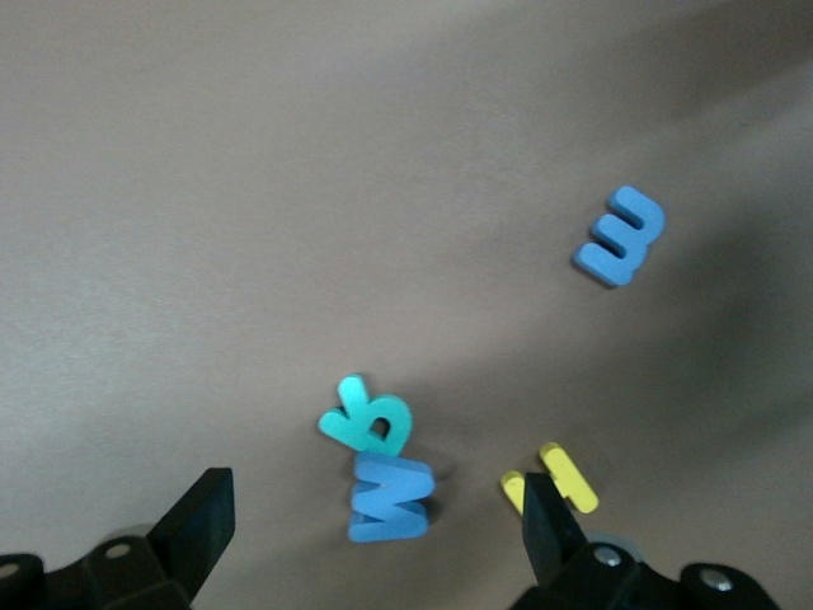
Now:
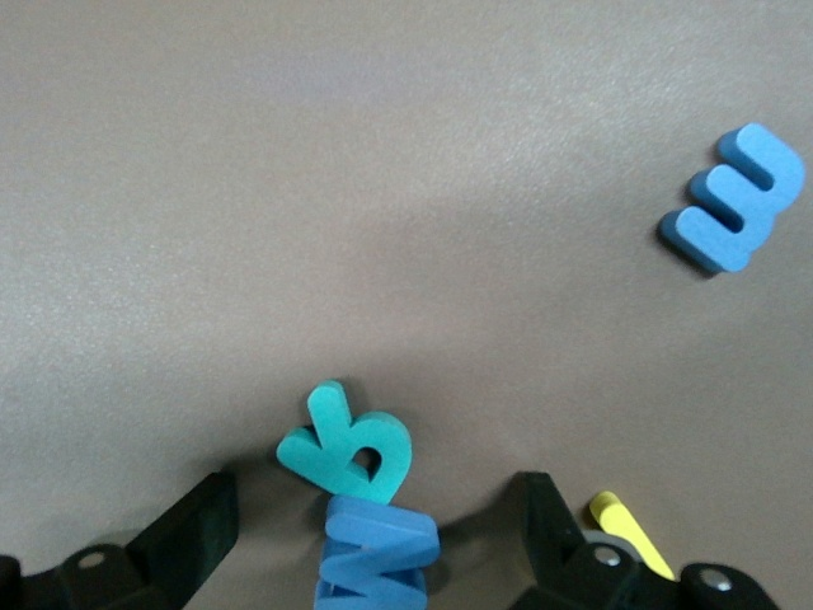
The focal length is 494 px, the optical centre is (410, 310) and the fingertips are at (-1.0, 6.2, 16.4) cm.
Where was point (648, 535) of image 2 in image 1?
[582, 474]
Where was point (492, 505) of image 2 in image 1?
[471, 454]
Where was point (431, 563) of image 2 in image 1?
[428, 495]
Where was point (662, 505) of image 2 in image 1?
[591, 451]
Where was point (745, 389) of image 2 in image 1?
[640, 365]
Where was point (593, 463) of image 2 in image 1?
[540, 423]
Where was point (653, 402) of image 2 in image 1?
[577, 377]
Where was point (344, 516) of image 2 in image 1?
[367, 464]
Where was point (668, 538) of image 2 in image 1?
[598, 475]
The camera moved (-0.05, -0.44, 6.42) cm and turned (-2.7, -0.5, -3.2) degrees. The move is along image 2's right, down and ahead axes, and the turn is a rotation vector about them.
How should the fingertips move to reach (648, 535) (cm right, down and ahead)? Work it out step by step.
In image 1: (582, 474)
Lens distortion: small
With the camera's turn undone = (582, 474) rotated by (2.7, 0.5, 3.2) degrees = (576, 458)
Parallax in y = 458 − 535 = -77 px
Pixels from centre = 458 − 310 = 148 px
Depth = (focal length × move down − pixels from centre × move ahead) ÷ parallax = (494 × (-0.44) − 148 × 6.42) ÷ (-77) = (-217.36 − 950.16) ÷ (-77) = -1167.52 ÷ (-77) = 15.2 cm
Right of the camera = (x − centre x) × depth ÷ focal length = (648 − 410) × 15.2 ÷ 494 = 7.3 cm
Down from the camera = (y − centre y) × depth ÷ focal length = (535 − 310) × 15.2 ÷ 494 = 6.9 cm
Offset = (right, down, depth) − fingertips = (7.3, 6.9, 15.2) − (-1.0, 6.2, 16.4) = (8.3, 0.7, -1.2) cm
Between the fingers? no
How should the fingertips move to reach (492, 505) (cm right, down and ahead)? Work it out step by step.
In image 1: (471, 454)
Lens distortion: small
With the camera's turn undone = (471, 454) rotated by (2.7, 0.5, 3.2) degrees = (467, 432)
Parallax in y = 432 − 505 = -73 px
Pixels from centre = 432 − 310 = 122 px
Depth = (focal length × move down − pixels from centre × move ahead) ÷ parallax = (494 × (-0.44) − 122 × 6.42) ÷ (-73) = (-217.36 − 783.24) ÷ (-73) = -1000.6 ÷ (-73) = 13.7 cm
Right of the camera = (x − centre x) × depth ÷ focal length = (492 − 410) × 13.7 ÷ 494 = 2.3 cm
Down from the camera = (y − centre y) × depth ÷ focal length = (505 − 310) × 13.7 ÷ 494 = 5.4 cm
Offset = (right, down, depth) − fingertips = (2.3, 5.4, 13.7) − (-1.0, 6.2, 16.4) = (3.3, -0.8, -2.7) cm
Between the fingers? maybe
